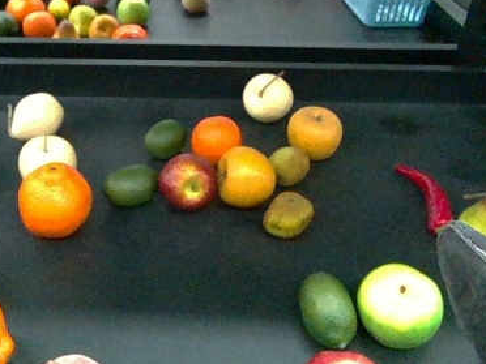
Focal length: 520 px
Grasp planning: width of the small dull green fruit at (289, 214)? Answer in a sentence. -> Edge to edge, the small dull green fruit at (289, 214) spans 5.4 centimetres.
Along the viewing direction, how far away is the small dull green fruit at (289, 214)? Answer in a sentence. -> From where the picture was taken, the small dull green fruit at (289, 214) is about 68.8 centimetres away.
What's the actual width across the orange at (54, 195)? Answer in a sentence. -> Side to side, the width of the orange at (54, 195) is about 9.4 centimetres.
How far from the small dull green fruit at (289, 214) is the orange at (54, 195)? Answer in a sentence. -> The orange at (54, 195) and the small dull green fruit at (289, 214) sit about 30.8 centimetres from each other.
